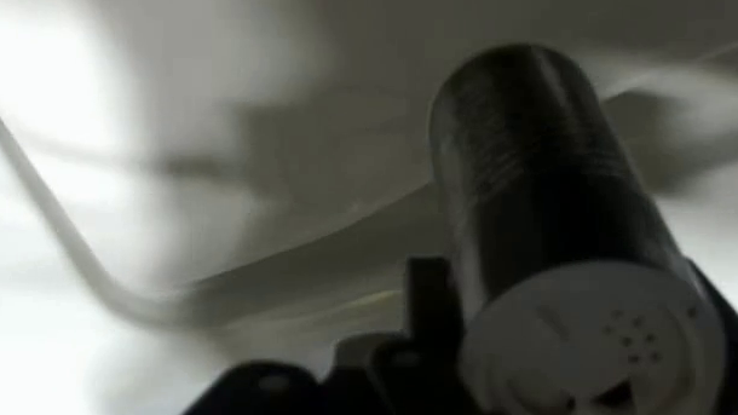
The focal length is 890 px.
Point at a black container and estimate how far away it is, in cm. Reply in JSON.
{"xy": [524, 143], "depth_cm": 16.2}
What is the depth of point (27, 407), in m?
0.350
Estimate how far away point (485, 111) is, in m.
0.180
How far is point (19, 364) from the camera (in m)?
0.344
